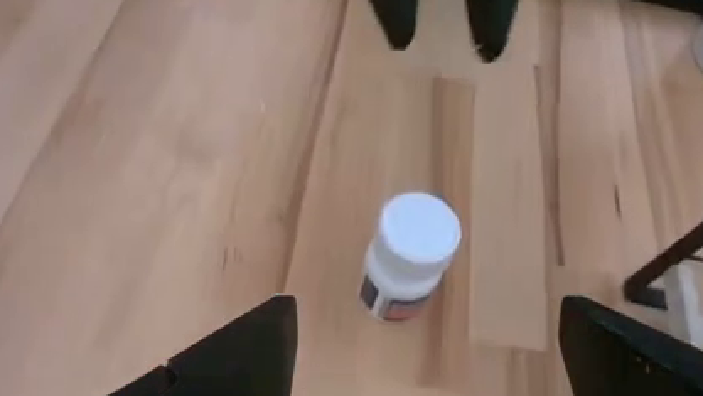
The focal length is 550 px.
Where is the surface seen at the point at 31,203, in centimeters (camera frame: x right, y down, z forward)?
(-15.6, 0.3, 27.5)

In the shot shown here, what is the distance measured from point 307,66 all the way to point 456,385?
0.209 metres

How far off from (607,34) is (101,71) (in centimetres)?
34.8

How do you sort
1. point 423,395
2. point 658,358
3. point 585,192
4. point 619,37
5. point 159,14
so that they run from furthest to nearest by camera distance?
1. point 619,37
2. point 159,14
3. point 585,192
4. point 423,395
5. point 658,358

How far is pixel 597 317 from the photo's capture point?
8.9 centimetres

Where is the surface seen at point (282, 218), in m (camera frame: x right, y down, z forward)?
(-0.035, 0.011, 0.287)

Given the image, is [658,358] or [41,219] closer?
[658,358]

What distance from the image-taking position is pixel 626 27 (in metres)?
0.410

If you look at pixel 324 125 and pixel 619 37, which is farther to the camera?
pixel 619 37

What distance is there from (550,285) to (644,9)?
0.902ft

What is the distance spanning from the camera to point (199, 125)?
31.3cm

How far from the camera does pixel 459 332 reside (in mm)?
263

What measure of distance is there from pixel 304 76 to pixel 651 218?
227 millimetres

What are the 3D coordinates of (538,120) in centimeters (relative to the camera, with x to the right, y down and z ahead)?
(12.0, -5.0, 34.6)

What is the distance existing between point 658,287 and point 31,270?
31.3 centimetres

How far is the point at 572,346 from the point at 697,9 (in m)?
0.444

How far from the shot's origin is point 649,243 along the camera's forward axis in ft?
1.001

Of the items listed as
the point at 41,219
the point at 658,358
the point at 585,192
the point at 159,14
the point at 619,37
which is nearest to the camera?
the point at 658,358

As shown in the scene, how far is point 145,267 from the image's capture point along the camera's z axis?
0.264 metres

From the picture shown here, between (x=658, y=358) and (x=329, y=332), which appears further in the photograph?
(x=329, y=332)

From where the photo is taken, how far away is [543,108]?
0.352 meters

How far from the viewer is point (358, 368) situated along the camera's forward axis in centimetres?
24.9

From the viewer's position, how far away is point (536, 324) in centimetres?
27.0
